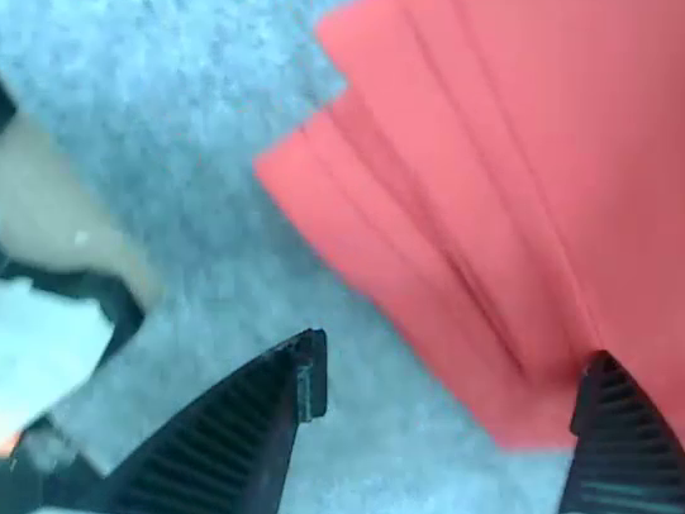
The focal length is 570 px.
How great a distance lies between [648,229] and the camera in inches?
4.26

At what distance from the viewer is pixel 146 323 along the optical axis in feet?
0.453

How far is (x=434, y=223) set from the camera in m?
0.112

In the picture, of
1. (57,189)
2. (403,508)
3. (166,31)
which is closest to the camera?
(166,31)

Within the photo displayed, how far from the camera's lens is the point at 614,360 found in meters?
0.121

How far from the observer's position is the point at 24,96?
10.2 centimetres

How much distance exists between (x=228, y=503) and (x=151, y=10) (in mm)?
76

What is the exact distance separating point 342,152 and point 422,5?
0.029 meters

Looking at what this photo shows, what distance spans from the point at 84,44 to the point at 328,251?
57 millimetres

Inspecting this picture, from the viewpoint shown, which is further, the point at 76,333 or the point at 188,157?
the point at 76,333

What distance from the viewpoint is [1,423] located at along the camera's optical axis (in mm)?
143

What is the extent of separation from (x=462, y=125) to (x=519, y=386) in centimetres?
7.5

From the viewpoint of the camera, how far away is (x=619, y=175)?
0.101 metres

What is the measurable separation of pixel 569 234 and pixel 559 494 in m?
0.101

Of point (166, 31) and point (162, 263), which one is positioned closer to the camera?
point (166, 31)

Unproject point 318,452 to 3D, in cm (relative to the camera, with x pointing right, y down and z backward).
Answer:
(-0.7, 5.8, -16.9)

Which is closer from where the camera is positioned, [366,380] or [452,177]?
[452,177]

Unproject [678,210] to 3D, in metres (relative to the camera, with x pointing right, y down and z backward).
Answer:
(0.063, -0.009, -0.105)

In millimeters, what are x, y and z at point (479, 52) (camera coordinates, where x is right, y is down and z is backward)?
(22, -32, -90)

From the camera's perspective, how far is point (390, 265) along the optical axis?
0.391ft

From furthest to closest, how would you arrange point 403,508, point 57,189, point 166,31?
point 403,508, point 57,189, point 166,31

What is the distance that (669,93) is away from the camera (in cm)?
9.0

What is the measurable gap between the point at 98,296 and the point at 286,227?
50 millimetres
